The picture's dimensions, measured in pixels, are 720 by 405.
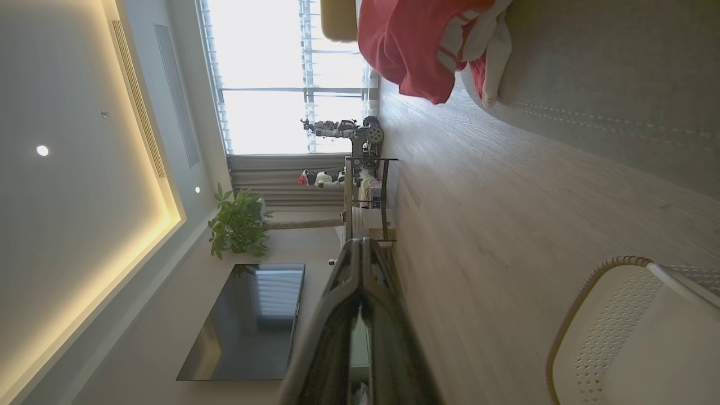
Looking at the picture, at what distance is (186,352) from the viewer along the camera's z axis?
94.25 inches

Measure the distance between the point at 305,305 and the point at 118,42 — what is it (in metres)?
3.176

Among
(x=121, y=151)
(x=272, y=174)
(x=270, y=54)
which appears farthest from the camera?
(x=272, y=174)

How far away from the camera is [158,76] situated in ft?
10.466

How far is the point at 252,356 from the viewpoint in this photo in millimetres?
2198

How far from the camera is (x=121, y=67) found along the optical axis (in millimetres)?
2780

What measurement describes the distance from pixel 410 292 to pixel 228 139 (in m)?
3.416

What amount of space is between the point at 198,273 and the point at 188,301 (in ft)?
1.381

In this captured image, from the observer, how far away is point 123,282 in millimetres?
2505

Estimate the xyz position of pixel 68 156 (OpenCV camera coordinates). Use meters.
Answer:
(-2.438, -0.390, 2.274)

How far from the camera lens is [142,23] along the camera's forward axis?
2929 millimetres

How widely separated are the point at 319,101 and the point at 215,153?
1704 millimetres

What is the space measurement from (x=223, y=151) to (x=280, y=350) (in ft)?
9.710

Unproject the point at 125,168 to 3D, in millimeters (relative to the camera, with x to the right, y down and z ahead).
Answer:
(-2414, -350, 2848)

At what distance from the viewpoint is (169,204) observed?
340.2 cm

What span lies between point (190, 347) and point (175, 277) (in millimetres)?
1071

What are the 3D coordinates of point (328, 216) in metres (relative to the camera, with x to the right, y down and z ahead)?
(-0.406, 0.191, 3.750)

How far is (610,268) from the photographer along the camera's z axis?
0.340 m

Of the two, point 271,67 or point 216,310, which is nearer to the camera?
point 216,310

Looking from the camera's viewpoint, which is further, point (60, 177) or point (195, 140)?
point (195, 140)

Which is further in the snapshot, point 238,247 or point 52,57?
point 238,247

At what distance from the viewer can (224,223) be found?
363.9 cm

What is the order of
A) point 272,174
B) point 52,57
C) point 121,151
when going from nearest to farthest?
point 52,57
point 121,151
point 272,174
